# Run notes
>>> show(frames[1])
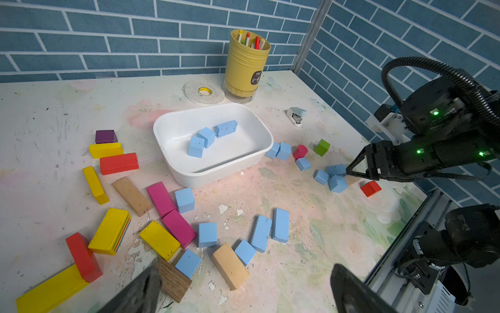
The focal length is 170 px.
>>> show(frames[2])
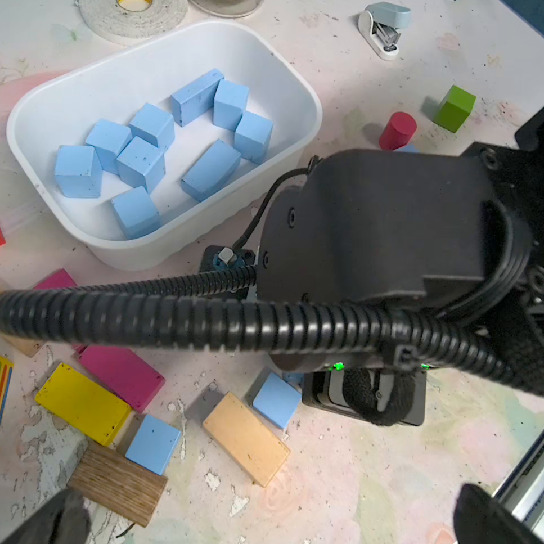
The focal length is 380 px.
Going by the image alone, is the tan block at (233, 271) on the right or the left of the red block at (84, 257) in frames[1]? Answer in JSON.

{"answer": "right"}

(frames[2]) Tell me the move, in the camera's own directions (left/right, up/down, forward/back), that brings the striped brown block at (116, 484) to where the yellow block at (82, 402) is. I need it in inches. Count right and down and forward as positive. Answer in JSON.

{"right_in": -1.2, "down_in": -1.8, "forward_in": 0.6}

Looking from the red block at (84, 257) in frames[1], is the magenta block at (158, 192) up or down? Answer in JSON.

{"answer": "up"}

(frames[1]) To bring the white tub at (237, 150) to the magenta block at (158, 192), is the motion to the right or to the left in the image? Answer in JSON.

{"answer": "left"}

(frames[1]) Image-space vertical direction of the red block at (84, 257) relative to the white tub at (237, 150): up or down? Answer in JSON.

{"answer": "down"}

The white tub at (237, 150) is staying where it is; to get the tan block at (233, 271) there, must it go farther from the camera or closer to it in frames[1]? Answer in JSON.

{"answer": "farther"}

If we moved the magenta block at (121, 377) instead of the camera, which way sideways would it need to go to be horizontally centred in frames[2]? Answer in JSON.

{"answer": "right"}

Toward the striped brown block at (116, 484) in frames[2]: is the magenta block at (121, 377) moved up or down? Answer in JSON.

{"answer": "down"}

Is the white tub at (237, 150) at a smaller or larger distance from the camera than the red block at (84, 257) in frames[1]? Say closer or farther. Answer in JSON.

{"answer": "farther"}

